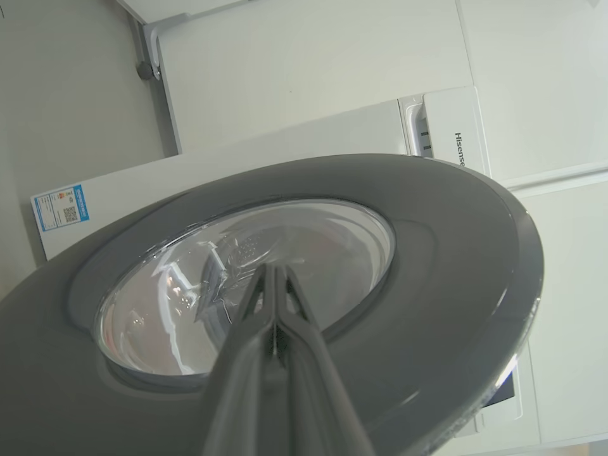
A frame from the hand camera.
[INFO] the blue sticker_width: 8.8 centimetres
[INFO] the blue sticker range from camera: 55.2 centimetres
